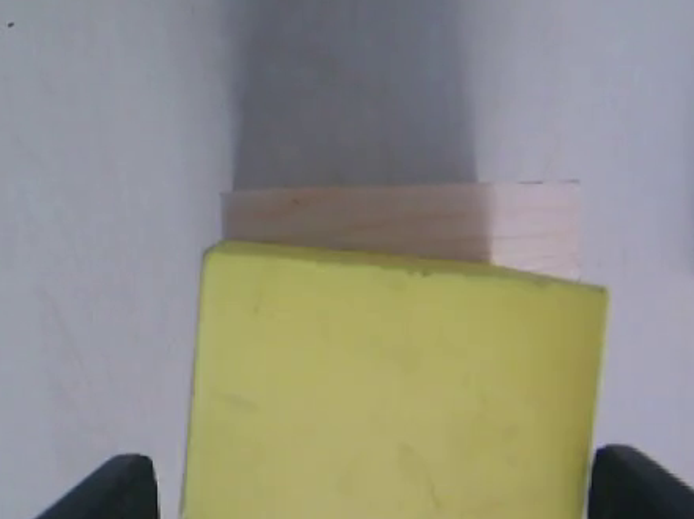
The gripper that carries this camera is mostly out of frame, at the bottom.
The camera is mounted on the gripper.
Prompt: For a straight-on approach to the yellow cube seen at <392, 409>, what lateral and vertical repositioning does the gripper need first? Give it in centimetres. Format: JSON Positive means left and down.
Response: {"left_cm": -0.3, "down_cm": -1.8}

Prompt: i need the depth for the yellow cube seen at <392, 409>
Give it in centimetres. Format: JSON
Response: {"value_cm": 11.2}

